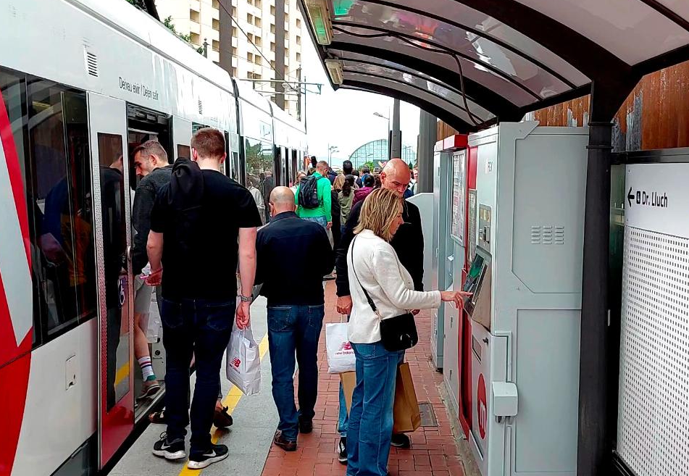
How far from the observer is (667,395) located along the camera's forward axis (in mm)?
2889

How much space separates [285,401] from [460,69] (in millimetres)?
2576

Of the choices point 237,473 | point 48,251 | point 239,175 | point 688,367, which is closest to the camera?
point 688,367

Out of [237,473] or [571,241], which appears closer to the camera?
[571,241]

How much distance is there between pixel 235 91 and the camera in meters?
10.4

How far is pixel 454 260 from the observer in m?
5.71

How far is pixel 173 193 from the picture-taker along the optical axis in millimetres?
4469

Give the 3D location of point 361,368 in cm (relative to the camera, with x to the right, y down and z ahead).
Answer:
(10, 74, 422)

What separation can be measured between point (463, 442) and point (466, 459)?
0.21m

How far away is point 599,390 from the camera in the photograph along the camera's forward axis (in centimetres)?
358

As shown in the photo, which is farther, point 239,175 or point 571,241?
point 239,175

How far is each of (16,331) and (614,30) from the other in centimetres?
287

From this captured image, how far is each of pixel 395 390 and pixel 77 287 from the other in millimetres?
1980

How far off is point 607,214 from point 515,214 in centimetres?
46

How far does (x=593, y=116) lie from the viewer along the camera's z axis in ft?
11.7

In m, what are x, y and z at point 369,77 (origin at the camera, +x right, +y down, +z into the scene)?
(0.26, -1.67, 7.64)

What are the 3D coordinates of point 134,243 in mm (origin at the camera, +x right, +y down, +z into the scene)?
(-1405, 39, 4940)

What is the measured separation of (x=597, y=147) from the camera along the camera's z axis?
357 cm

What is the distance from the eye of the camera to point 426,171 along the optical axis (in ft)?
31.7

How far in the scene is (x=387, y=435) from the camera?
4258mm

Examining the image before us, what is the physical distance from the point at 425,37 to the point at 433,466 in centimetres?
287

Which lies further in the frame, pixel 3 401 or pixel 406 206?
pixel 406 206

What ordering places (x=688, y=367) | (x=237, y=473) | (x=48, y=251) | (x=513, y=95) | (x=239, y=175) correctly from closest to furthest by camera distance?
(x=688, y=367) < (x=48, y=251) < (x=237, y=473) < (x=513, y=95) < (x=239, y=175)
